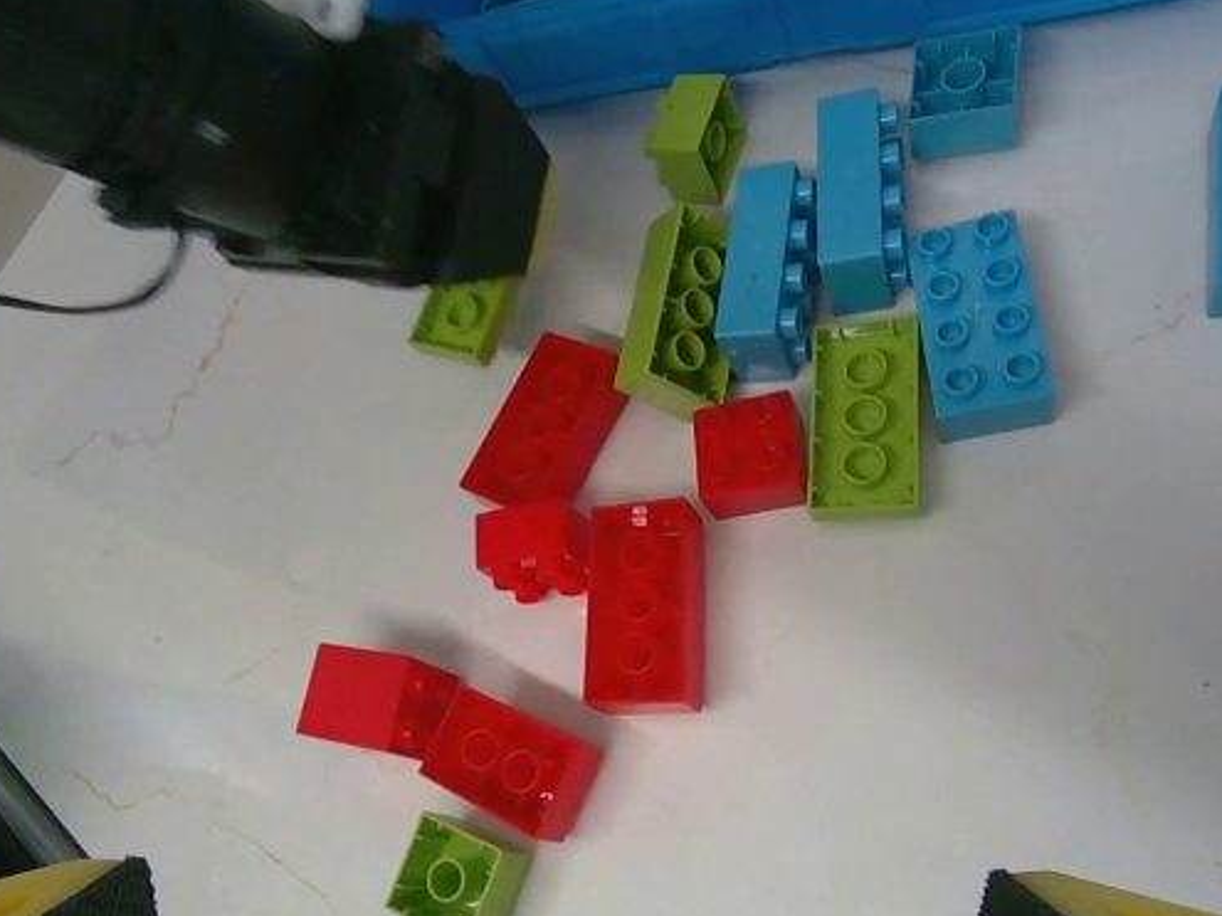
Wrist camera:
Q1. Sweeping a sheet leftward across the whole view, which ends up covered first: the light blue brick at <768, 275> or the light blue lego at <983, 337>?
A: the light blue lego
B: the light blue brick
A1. A

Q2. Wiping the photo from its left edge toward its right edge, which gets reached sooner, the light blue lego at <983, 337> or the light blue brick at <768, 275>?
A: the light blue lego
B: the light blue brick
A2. B

